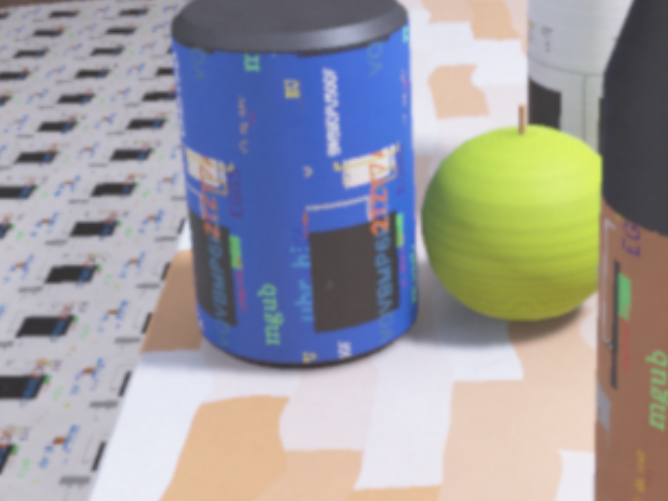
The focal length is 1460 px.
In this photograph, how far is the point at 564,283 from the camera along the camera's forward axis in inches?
18.15

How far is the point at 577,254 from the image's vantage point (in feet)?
1.500

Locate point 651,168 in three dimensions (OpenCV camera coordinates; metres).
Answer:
(0.058, -0.015, 0.262)

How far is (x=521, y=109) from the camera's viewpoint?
46.9 centimetres

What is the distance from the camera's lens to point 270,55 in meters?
0.421

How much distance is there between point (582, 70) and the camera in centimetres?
51.7

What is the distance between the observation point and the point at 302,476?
1.346 ft

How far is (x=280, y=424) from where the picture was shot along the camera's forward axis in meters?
0.437

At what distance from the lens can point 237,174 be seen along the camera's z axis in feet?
1.444

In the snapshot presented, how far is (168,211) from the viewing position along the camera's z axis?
8.258ft
